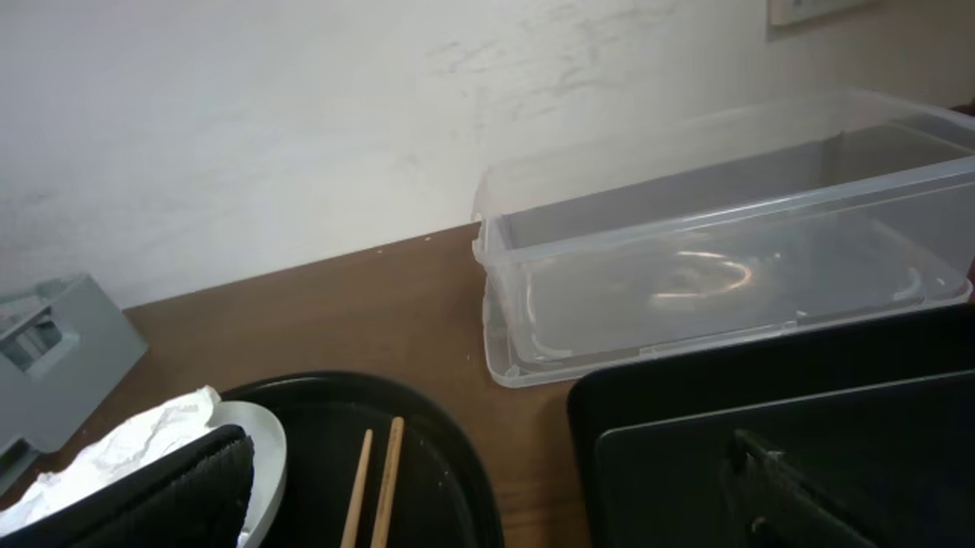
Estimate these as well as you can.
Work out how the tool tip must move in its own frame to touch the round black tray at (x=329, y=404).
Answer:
120mm to the left / 180mm down / 232mm forward
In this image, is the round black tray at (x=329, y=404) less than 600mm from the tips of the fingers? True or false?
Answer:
True
